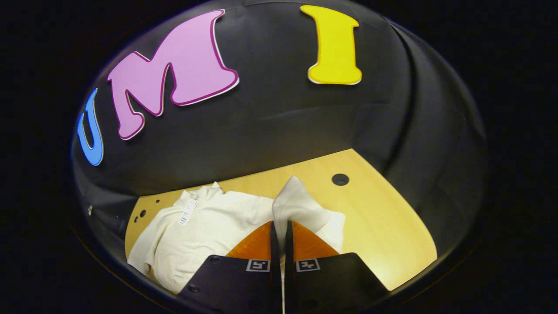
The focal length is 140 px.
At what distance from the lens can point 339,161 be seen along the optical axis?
0.466m

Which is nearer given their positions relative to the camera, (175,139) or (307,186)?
(175,139)

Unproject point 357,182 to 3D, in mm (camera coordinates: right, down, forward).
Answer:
(233, 74, 373)

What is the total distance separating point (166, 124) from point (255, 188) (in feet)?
1.102

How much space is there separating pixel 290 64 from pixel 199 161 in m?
0.385

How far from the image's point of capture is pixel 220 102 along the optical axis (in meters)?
0.263

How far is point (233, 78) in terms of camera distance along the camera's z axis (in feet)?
0.763

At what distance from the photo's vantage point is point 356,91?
0.330 meters

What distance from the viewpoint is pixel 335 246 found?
0.219m

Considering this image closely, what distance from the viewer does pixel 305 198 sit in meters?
0.166

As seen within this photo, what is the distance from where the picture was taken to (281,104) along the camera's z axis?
0.313 meters

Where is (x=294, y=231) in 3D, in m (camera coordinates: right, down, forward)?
(0.014, 0.071, 0.111)

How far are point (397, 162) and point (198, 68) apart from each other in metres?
0.792

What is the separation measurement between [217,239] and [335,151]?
0.503m

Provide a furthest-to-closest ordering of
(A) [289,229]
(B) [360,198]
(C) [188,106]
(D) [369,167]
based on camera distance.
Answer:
(D) [369,167], (B) [360,198], (C) [188,106], (A) [289,229]

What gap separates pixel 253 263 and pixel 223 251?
0.269m

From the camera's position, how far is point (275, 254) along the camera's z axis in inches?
2.96

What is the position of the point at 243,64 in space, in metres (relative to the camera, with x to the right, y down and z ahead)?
(-0.075, -0.227, 0.219)

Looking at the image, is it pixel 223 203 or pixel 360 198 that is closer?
pixel 360 198

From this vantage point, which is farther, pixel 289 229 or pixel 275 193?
pixel 275 193

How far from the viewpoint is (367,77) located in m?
0.295

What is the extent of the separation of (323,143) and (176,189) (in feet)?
2.013

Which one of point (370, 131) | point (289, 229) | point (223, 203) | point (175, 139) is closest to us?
point (289, 229)
